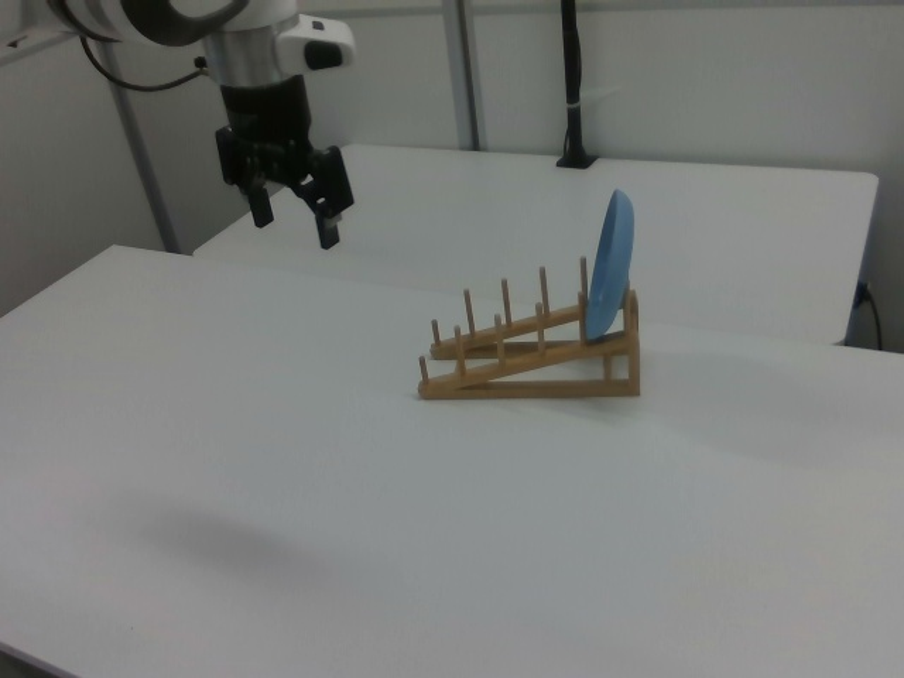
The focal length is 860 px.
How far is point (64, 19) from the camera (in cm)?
67.0
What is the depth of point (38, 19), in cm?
67.2
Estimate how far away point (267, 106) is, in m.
0.753
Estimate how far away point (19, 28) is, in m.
0.660
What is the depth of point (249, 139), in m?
0.773
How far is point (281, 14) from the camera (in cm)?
71.8
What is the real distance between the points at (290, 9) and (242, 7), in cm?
5.3
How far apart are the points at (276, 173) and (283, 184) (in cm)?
1.9
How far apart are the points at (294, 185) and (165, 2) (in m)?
0.218
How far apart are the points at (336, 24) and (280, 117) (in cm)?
9.8
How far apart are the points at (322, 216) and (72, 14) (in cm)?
26.8
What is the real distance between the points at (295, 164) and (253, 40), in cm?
12.1
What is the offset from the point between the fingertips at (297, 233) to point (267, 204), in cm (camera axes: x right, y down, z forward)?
-3.3, -3.2, 1.4
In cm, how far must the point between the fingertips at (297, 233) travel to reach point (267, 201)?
5.0
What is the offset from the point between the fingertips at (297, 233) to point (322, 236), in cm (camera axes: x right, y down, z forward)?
3.2, 0.8, -4.0
